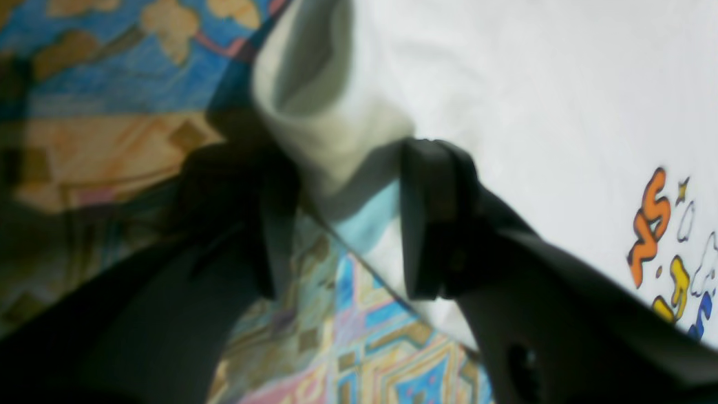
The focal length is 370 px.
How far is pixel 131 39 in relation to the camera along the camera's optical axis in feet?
0.260

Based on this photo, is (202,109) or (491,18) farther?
(491,18)

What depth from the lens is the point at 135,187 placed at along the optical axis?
0.280 ft

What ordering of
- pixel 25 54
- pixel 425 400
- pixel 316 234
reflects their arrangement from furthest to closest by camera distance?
pixel 425 400
pixel 316 234
pixel 25 54

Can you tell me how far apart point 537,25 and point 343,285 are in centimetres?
12.5

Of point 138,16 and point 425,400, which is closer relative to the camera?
point 138,16

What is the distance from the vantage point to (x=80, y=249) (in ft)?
0.271

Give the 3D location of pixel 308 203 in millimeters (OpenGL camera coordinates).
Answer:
(-15, 0, -108)

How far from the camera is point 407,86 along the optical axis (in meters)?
0.115

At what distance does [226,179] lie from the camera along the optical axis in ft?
0.309

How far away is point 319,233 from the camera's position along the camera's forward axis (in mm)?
113

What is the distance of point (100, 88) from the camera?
0.078 m

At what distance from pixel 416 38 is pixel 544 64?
0.232ft

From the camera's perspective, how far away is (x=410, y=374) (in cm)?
14.9

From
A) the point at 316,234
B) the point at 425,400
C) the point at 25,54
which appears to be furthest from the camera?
the point at 425,400

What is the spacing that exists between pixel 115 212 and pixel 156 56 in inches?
1.42

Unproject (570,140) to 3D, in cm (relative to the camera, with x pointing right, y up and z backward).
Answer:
(9.8, 2.9, -17.1)

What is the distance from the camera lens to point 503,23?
134 mm

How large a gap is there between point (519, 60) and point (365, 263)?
0.098m

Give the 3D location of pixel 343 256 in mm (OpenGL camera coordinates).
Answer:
(-5, -17, -120)

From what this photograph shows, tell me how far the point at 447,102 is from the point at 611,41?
0.116m

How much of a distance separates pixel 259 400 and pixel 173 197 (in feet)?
0.225
